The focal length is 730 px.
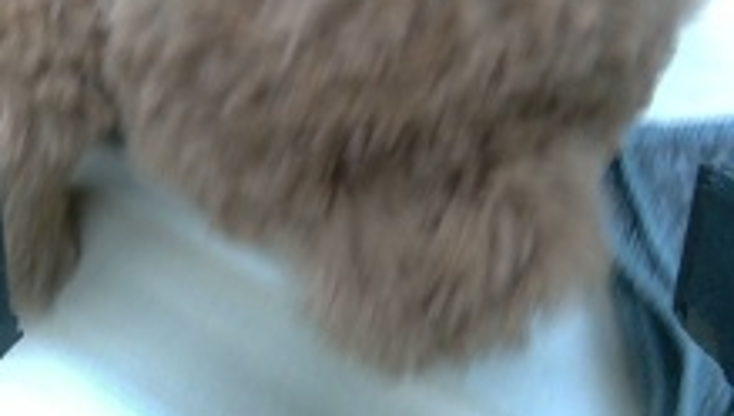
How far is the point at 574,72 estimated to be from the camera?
137 millimetres

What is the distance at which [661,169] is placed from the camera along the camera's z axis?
8.55 inches

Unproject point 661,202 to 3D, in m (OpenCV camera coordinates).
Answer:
(0.080, -0.002, 0.212)

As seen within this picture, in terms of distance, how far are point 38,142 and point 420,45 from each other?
102mm

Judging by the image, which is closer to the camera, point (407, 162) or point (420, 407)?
point (407, 162)

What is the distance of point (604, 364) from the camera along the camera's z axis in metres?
0.209

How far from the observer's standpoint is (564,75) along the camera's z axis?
0.447 ft

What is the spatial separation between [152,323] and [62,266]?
3.1cm

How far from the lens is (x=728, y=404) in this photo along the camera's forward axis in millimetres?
188

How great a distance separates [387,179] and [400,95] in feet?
0.060

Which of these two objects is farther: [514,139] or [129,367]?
[129,367]

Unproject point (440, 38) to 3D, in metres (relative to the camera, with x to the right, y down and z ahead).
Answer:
(0.013, -0.030, 0.130)

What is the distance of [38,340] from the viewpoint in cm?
20.4

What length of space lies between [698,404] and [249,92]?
0.135 m

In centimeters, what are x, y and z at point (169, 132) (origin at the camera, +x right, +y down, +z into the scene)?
(-3.9, -1.5, 14.0)

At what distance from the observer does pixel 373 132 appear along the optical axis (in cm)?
12.6

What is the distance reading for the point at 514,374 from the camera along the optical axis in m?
0.207

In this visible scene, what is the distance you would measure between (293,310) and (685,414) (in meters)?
0.102

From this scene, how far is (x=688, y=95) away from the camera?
0.808 feet

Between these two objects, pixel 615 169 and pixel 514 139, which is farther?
pixel 615 169

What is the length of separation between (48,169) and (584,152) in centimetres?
12.7
